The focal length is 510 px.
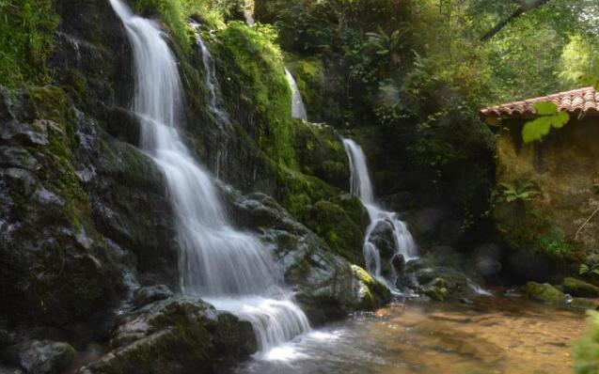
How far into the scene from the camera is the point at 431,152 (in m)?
14.0

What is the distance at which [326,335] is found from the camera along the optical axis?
6.84 m

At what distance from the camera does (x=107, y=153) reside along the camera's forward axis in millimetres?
6510

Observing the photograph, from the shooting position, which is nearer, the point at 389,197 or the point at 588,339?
the point at 588,339

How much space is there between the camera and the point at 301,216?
1054cm

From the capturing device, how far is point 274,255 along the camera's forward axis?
7.97m

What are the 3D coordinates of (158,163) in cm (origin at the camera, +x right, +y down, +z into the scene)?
(-201, -33, 731)

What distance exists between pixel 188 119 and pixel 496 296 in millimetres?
7120

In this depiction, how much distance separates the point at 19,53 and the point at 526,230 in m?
11.1

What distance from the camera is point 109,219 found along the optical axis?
6186mm

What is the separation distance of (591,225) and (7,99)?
12.0m

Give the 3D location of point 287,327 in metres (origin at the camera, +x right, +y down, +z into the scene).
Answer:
(-0.16, 1.80, 6.57)

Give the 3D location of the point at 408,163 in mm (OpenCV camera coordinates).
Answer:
(3110, -683, 14638)

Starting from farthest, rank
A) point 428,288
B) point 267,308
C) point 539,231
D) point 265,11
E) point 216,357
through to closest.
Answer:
point 265,11
point 539,231
point 428,288
point 267,308
point 216,357

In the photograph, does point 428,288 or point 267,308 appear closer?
point 267,308

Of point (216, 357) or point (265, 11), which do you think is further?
point (265, 11)

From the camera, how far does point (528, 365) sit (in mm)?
5939

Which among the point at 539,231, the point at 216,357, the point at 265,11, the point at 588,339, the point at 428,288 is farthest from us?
the point at 265,11

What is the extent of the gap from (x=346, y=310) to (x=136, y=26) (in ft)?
19.4

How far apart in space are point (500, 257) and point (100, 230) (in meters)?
9.96

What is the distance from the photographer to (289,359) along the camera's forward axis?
226 inches

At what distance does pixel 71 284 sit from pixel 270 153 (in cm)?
652

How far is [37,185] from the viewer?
511 cm
